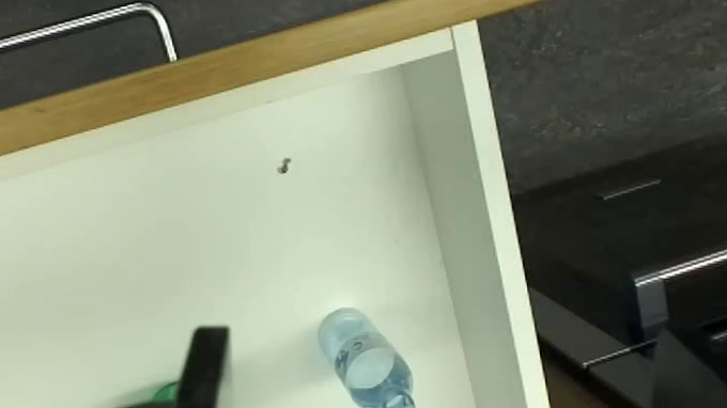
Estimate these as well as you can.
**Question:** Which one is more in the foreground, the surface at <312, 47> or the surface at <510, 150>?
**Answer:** surface at <312, 47>

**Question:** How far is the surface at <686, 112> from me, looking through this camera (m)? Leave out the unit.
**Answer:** 1.34

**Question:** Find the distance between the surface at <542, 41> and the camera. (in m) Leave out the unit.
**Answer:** 1.26

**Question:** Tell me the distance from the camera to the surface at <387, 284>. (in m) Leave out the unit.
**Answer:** 0.51

